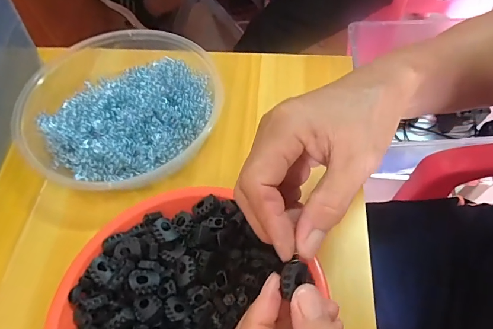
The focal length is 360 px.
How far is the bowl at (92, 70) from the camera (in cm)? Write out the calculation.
Opposite edges: (13, 110), (220, 110)
Physical size ≈ 20.5 cm
Size in pixels = 220 − 13 = 207 px
Distance = focal length × physical size / size in pixels = 360 × 20.5 / 207 = 35.7 cm
